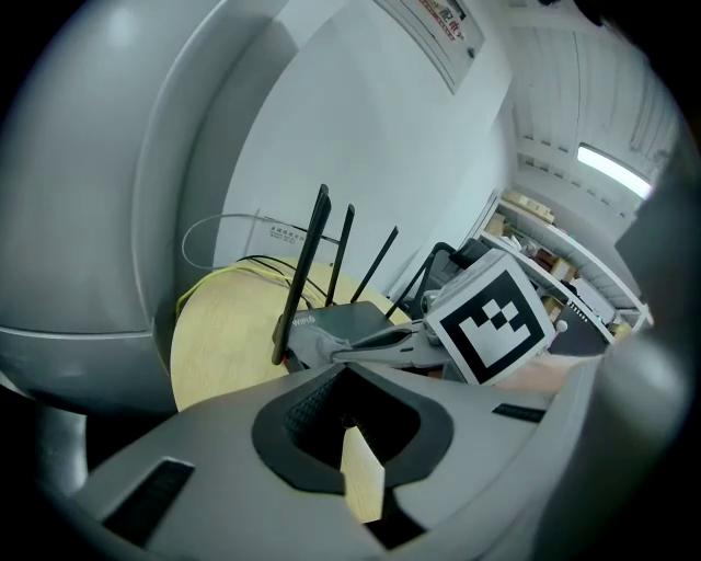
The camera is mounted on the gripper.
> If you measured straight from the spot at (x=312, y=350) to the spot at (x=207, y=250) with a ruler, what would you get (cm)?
about 46.1 centimeters
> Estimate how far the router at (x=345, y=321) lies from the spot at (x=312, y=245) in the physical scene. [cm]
about 19.0 centimeters
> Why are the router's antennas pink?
They're black, not pink.
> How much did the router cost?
The photo can't show what the router cost.
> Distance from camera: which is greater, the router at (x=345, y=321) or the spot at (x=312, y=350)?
the router
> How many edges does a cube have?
A cube has 12 edges.
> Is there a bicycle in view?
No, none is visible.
